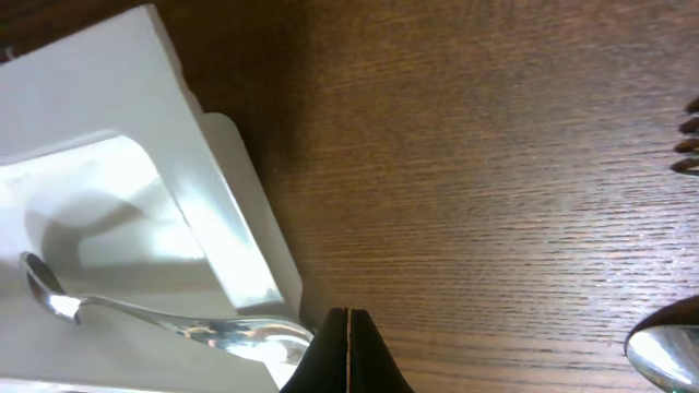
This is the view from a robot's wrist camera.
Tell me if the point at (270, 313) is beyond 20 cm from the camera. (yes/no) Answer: No
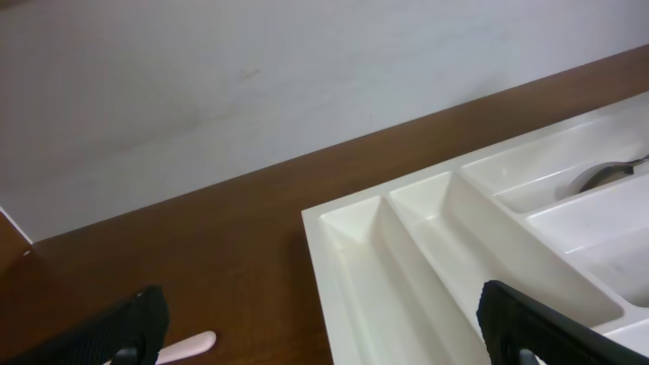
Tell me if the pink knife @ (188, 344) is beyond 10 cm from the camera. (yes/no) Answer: Yes
